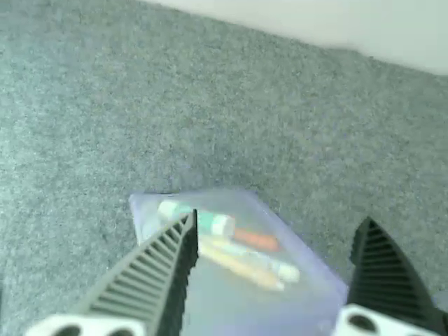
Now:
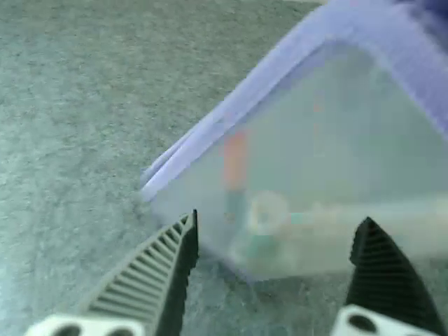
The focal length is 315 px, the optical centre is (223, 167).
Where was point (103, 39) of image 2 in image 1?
[89, 49]
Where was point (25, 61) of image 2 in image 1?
[7, 62]
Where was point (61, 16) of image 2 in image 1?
[48, 16]
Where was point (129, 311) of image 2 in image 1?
on the gripper
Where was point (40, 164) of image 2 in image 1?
[16, 173]
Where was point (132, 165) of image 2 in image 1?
[105, 185]
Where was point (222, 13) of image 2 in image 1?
[208, 38]
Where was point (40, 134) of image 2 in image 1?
[18, 143]
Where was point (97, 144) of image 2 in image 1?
[72, 160]
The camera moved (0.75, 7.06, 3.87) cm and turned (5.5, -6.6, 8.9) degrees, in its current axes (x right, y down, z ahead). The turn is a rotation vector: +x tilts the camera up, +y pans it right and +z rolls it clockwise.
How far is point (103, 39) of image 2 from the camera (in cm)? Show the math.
In image 1: (89, 49)
Lens distortion: small
Without the rotation = (89, 49) rotated by (-5.5, 6.6, -8.9) degrees = (120, 104)
Shift in y = 104 - 39 = 65 px
Pixels from centre = 104 - 167 = -63 px
Depth = (focal length * move down - pixels from centre * move ahead) / shift = (315 * 7.06 - (-63) * 3.87) / 65 = (2223.9 - (-243.81)) / 65 = 2467.71 / 65 = 38.0 cm
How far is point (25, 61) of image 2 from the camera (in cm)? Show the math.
In image 1: (7, 62)
Lens distortion: small
Without the rotation = (7, 62) rotated by (-5.5, 6.6, -8.9) degrees = (50, 129)
Shift in y = 129 - 61 = 68 px
Pixels from centre = 129 - 167 = -38 px
Depth = (focal length * move down - pixels from centre * move ahead) / shift = (315 * 7.06 - (-38) * 3.87) / 68 = (2223.9 - (-147.06)) / 68 = 2370.96 / 68 = 34.9 cm
